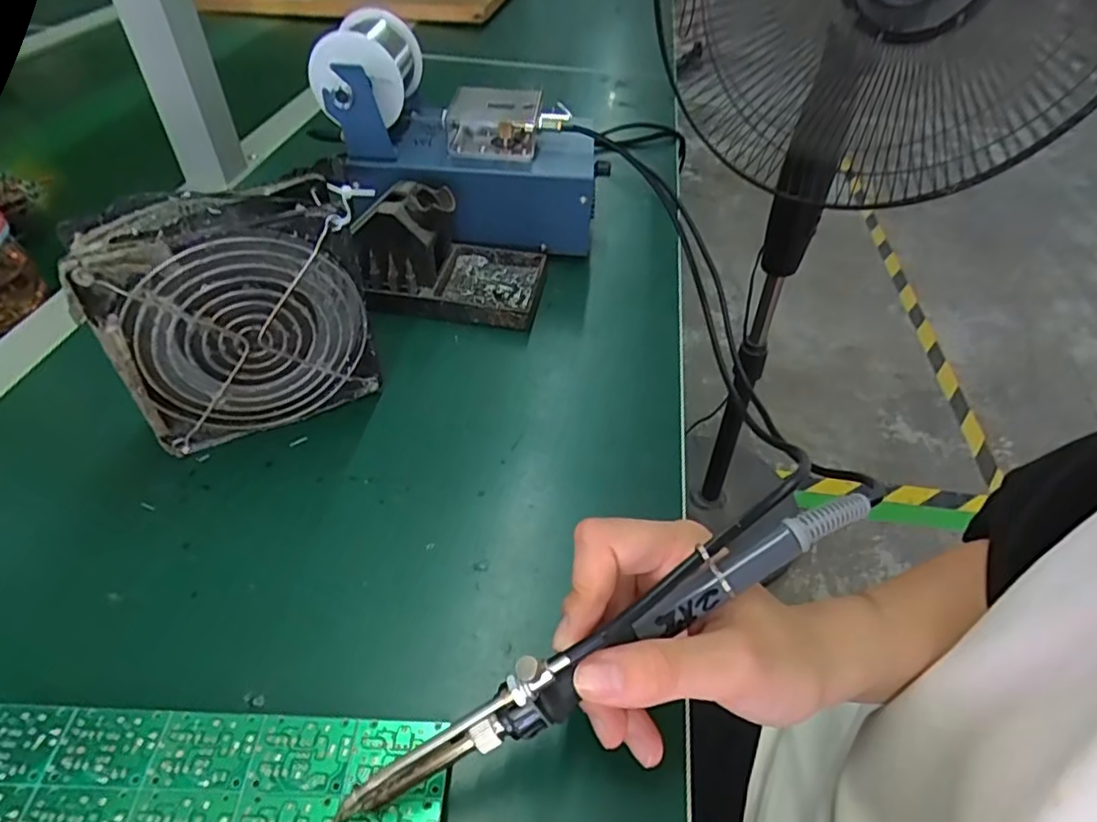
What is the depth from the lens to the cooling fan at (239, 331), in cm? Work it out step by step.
Opposite edges: (60, 284), (349, 195)
Physical size parallel to the image plane: about 15.7 cm
Apparent size = sqrt((349 - 60)^2 + (284 - 195)^2) = 302 px
Focal length: about 620 px
Distance = focal length * physical size / apparent size = 620 * 15.7 / 302 = 32.2 cm
